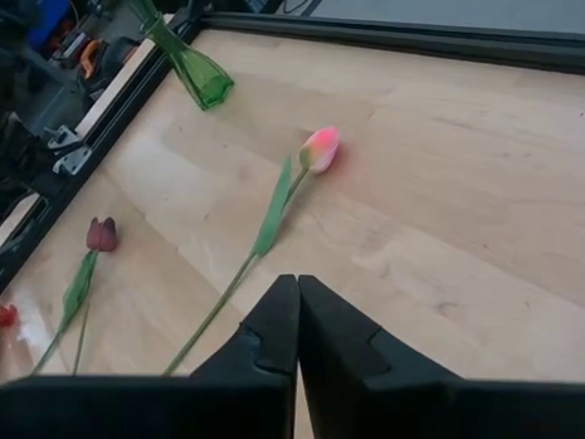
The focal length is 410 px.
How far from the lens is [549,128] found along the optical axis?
308 mm

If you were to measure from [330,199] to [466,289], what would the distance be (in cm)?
14.2

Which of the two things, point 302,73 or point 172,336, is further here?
point 302,73

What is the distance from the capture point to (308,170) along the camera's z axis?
402 mm

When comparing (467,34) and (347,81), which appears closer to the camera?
(467,34)

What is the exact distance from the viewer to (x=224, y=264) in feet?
1.334

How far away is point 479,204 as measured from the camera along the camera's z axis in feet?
1.010

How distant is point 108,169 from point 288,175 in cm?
36.1

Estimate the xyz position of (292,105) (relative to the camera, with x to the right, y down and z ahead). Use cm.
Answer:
(-0.1, -13.1, 46.7)

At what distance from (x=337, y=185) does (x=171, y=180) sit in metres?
0.246

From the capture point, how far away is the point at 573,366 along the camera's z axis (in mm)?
239

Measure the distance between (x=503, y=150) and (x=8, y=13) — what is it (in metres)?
0.457

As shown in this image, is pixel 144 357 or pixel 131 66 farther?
pixel 131 66

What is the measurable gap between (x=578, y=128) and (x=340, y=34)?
26.0cm

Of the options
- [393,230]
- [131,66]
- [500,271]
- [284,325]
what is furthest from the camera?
[131,66]

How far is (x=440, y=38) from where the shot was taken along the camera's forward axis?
0.382 metres

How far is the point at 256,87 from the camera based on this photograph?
1.711ft

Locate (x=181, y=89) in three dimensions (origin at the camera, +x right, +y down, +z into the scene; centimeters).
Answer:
(-17.4, -20.2, 62.1)

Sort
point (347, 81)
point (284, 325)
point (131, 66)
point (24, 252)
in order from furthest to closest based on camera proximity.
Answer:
1. point (131, 66)
2. point (24, 252)
3. point (347, 81)
4. point (284, 325)

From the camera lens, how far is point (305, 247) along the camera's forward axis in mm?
368

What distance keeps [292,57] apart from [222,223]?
0.233 meters

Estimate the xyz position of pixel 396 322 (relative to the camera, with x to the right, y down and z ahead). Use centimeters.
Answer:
(7.4, 7.4, 29.8)

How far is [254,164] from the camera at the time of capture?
454 mm
